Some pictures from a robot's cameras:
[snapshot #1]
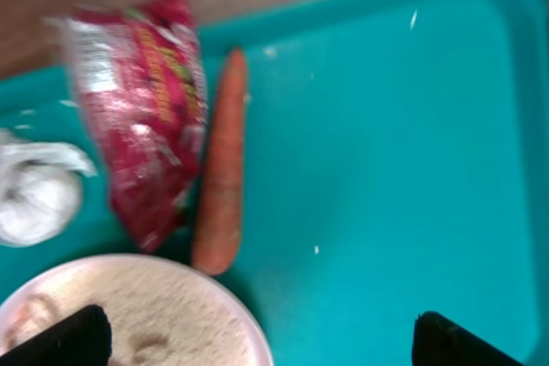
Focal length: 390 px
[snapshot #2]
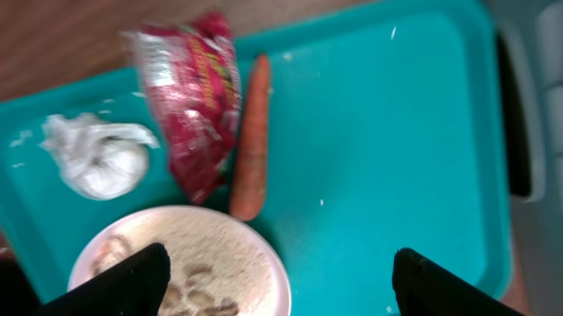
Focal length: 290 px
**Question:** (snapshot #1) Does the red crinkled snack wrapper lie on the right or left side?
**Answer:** left

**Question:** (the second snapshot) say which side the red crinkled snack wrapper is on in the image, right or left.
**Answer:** left

